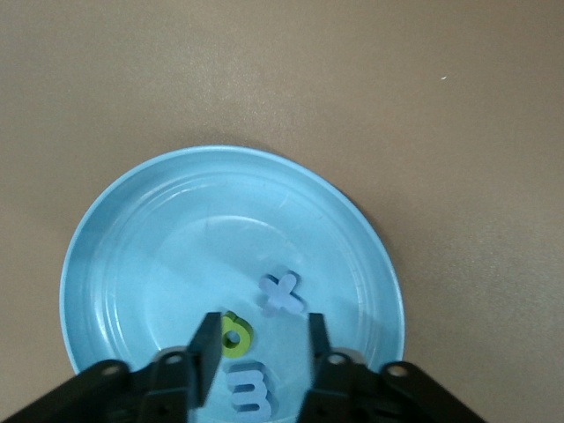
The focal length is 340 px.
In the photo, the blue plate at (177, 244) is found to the left of the gripper.
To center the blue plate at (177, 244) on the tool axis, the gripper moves 0.057 m to the left and 0.040 m up.
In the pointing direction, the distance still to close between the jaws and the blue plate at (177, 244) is 0.052 m.
